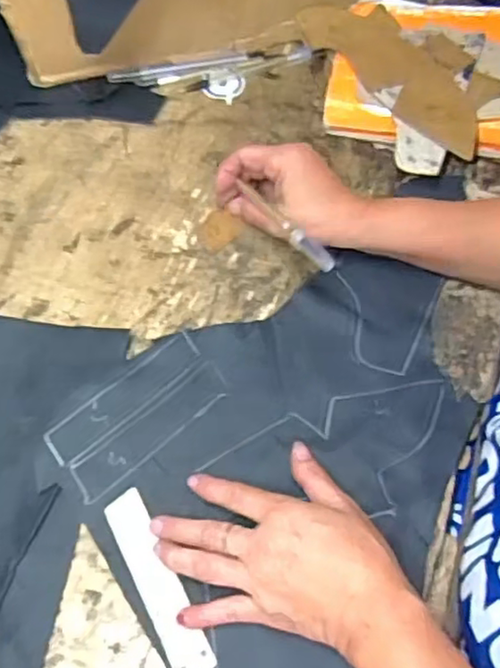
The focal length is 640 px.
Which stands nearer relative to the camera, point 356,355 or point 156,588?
point 156,588

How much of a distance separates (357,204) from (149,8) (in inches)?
9.87

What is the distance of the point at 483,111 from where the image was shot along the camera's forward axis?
0.507 m

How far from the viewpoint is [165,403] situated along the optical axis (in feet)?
1.464

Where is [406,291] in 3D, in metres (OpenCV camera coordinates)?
(0.120, -0.032, 0.486)

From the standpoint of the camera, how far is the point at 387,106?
526mm

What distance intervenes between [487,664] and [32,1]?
55.6 cm

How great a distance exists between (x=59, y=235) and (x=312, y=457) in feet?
0.909

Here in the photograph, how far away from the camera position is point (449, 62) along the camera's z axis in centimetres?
52.4

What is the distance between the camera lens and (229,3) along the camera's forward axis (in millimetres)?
548

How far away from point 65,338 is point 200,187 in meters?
0.172

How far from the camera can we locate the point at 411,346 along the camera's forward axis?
46.1 cm

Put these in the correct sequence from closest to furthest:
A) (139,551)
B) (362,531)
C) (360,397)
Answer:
(362,531) → (139,551) → (360,397)

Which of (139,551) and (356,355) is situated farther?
(356,355)

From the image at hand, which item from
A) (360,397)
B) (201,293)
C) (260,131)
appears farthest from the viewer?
(260,131)

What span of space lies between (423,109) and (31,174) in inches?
13.19

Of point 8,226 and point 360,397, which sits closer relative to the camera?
point 360,397

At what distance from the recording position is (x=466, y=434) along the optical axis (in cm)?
43.5

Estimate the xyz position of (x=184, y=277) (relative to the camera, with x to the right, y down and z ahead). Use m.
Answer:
(-0.051, -0.044, 0.498)

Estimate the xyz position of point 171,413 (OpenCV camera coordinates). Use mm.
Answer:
(-54, 55, 444)

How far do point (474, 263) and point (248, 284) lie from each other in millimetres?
167

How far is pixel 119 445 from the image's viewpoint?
432mm

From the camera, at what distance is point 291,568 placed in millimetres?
356
